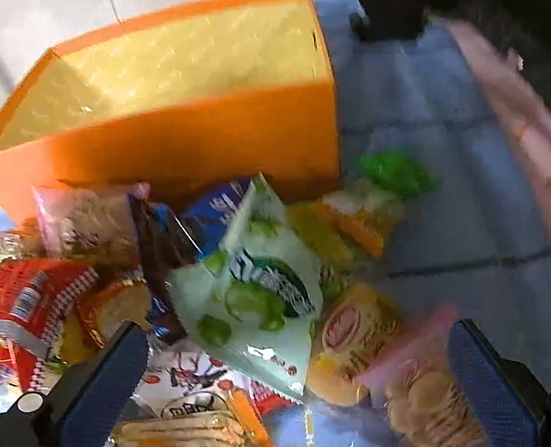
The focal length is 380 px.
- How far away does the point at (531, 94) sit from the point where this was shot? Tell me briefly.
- Close to 34.5 cm.
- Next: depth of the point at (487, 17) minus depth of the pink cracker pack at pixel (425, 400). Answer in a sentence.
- The gap is 16.3 cm.
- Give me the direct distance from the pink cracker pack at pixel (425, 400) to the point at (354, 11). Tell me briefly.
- Straight line: 48.7 cm.
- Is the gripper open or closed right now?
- The gripper is open.
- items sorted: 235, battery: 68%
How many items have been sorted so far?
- So far, 235 items have been sorted.
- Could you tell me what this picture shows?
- A pile of colorful, shiny wrapped packets sits beside an open orange box, with two dark gripper fingertips at the lower corners.
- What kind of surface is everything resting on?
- It's all resting on a blue-grey surface.
